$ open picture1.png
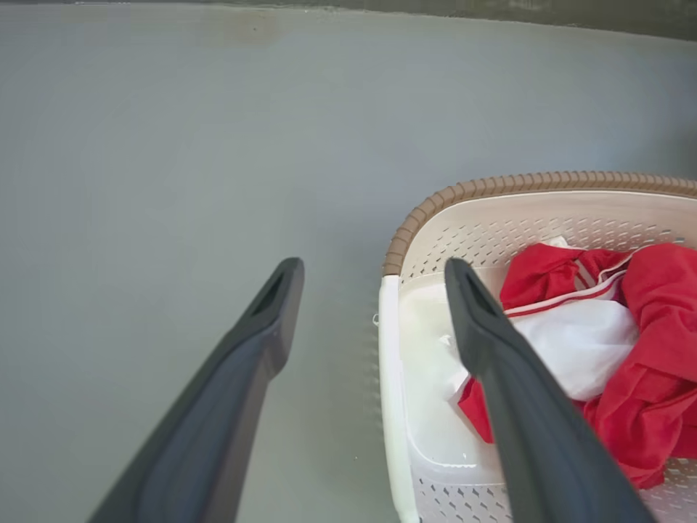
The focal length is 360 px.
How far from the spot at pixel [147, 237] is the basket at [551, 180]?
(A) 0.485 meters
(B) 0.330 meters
B

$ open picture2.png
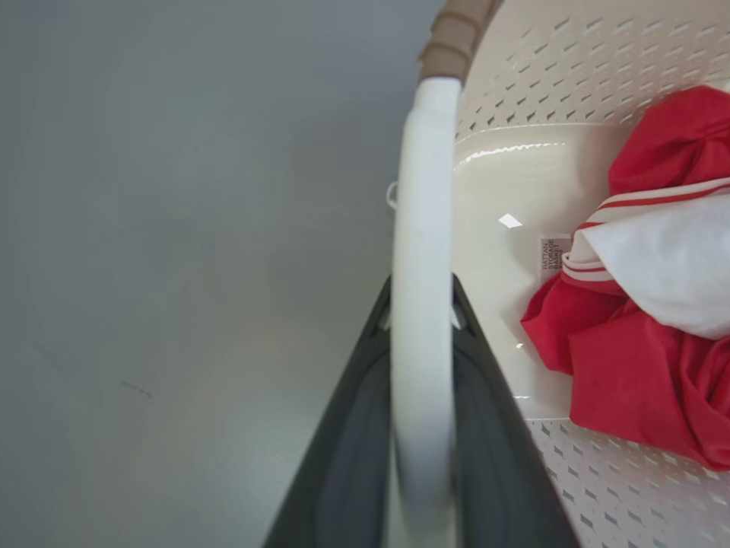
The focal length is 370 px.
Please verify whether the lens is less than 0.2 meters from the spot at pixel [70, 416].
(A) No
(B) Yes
A

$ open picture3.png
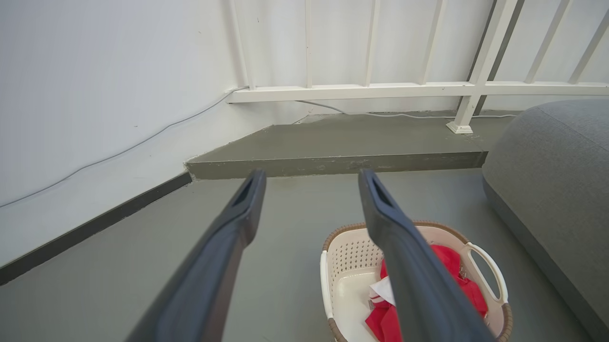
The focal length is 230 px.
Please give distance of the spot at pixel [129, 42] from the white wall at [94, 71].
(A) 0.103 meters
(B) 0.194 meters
A

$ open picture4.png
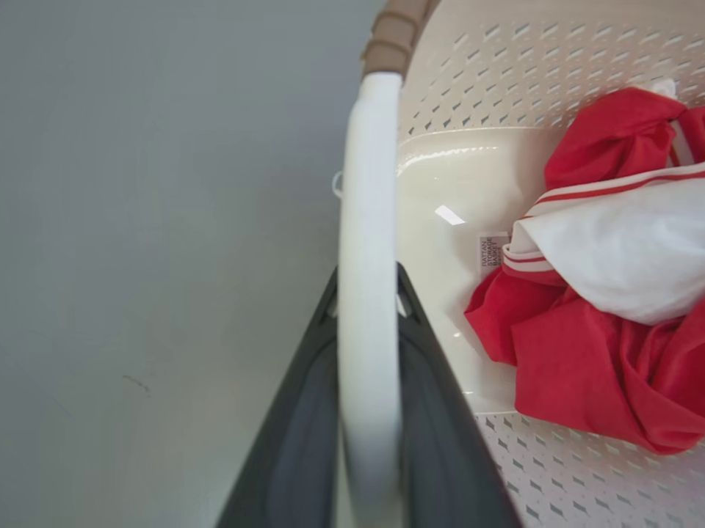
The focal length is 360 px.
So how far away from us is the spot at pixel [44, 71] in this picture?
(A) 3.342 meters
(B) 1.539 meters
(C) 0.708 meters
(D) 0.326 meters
D

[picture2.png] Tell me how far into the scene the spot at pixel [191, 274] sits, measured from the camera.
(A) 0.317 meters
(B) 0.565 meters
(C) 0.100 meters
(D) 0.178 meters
A

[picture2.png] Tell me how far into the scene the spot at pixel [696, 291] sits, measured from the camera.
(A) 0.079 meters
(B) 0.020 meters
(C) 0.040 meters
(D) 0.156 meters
D

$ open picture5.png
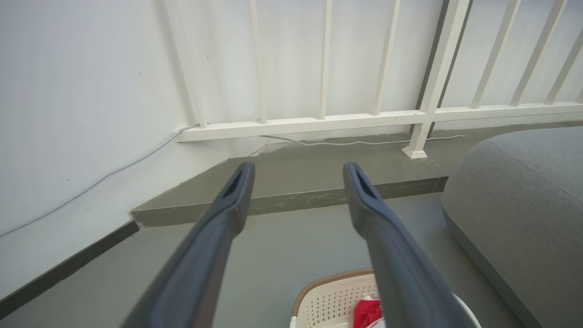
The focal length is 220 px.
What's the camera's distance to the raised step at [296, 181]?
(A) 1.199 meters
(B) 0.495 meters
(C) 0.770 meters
C

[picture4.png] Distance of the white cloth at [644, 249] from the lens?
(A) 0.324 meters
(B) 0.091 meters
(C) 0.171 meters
C

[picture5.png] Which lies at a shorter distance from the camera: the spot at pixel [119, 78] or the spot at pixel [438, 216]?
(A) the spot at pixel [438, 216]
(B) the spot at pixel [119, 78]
B

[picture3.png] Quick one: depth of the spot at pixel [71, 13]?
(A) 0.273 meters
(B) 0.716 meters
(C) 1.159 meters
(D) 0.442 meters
D

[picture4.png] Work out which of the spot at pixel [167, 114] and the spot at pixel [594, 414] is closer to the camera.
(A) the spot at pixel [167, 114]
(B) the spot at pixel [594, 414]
B

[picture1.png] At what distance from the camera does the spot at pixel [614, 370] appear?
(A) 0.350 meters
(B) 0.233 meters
B

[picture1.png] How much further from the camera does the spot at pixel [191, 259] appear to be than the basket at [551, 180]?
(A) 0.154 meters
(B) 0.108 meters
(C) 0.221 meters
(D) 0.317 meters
B

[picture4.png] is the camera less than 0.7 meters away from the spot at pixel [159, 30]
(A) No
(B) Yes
B

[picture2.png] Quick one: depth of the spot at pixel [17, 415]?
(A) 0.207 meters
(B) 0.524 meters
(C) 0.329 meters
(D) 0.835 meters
C

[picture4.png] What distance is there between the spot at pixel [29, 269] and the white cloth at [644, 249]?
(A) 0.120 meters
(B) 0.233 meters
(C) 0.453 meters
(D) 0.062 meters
C

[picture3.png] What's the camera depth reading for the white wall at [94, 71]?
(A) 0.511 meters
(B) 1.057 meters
A

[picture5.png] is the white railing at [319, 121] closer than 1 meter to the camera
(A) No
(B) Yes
B

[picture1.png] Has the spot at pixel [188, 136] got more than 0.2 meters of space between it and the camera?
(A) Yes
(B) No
A

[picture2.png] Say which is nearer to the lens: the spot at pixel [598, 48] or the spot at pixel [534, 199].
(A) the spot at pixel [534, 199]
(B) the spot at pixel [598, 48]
B

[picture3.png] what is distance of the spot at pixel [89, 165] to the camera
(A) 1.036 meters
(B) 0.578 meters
B

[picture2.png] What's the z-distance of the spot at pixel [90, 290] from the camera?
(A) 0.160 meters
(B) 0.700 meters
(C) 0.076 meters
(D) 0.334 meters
D

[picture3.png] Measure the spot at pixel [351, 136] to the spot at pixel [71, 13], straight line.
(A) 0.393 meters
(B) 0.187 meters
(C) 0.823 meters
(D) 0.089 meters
C

